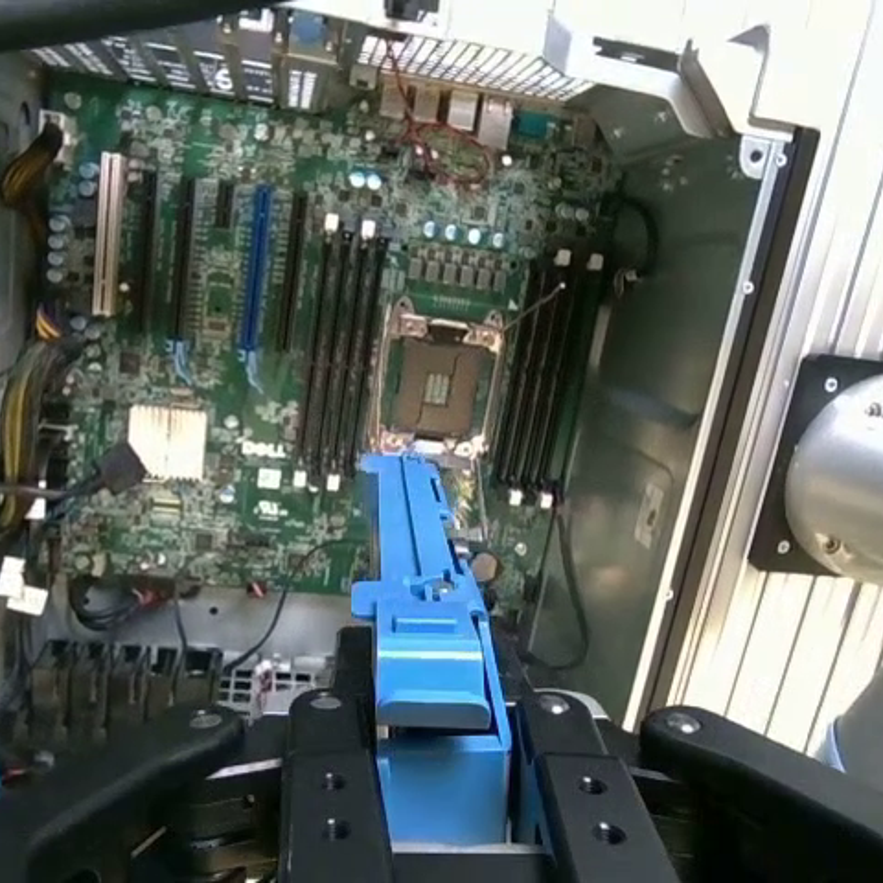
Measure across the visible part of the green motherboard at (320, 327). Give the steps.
Real size ~ 29.0 cm
Edges: (304, 590), (334, 113)
Apparent size = sqrt((334 - 304)**2 + (590 - 113)**2) = 478 px
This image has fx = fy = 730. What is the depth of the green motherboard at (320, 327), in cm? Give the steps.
Distance = focal length * real size / apparent size = 730 * 29.0 / 478 = 44.3 cm
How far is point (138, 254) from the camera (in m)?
0.405
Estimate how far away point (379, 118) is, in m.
0.400
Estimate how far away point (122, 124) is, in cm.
38.8
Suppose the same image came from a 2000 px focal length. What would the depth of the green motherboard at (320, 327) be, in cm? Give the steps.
Distance = focal length * real size / apparent size = 2000 * 29.0 / 478 = 121.3 cm
